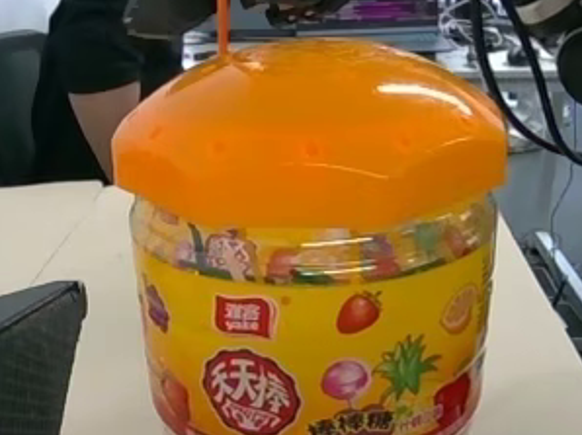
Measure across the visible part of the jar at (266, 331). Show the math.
Physical size ≈ 11.3 cm
Endpoints: (147, 350), (488, 296)
Size in pixels = sqrt((488 - 147)^2 + (350 - 296)^2) = 345 px
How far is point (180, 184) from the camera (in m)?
0.21
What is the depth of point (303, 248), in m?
0.21
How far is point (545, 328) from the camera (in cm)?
43.5
